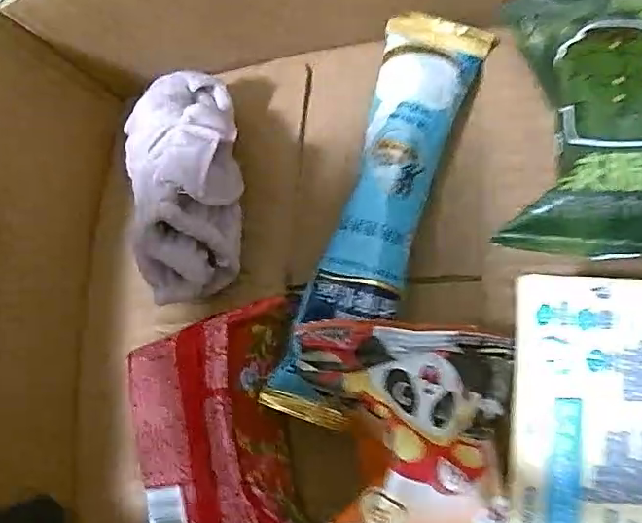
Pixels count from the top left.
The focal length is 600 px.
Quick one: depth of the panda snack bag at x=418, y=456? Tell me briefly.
Roughly 16.8 centimeters from the viewpoint.
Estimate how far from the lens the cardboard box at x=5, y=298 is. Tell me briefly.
It's about 25.7 centimeters away.
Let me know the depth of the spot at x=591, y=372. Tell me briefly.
15.3 centimeters or so.
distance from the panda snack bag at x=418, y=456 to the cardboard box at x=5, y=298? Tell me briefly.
Estimated: 20.5 centimeters.
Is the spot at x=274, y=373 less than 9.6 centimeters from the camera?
No.
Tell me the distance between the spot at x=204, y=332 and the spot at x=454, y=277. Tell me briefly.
Estimated: 9.7 centimeters.
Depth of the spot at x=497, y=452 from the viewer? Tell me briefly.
It's about 18.2 centimeters away.
